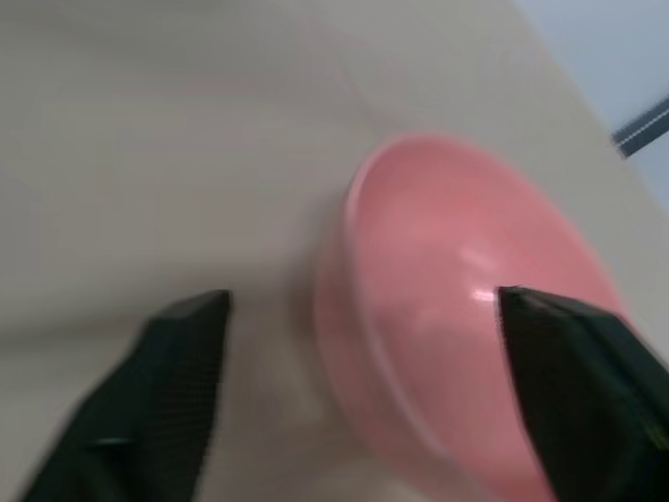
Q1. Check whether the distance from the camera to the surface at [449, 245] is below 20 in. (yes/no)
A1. yes

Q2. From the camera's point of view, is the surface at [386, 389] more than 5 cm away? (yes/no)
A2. yes

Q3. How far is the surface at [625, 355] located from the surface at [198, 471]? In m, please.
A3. 0.07 m

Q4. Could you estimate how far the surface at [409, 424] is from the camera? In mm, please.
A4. 112 mm

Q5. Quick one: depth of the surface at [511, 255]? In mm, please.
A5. 228 mm

